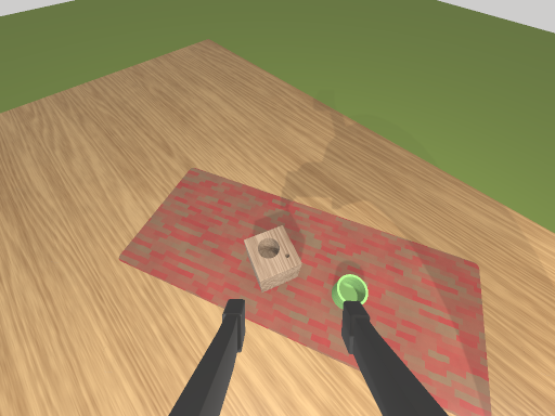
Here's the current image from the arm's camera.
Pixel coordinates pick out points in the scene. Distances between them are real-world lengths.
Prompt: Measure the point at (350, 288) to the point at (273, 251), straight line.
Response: 14.9 cm

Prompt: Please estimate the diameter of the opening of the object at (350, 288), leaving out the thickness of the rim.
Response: 4.1 cm

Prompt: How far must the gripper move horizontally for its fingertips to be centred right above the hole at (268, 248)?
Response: 11.8 cm

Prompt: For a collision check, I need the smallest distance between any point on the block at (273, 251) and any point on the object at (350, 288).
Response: 6.3 cm

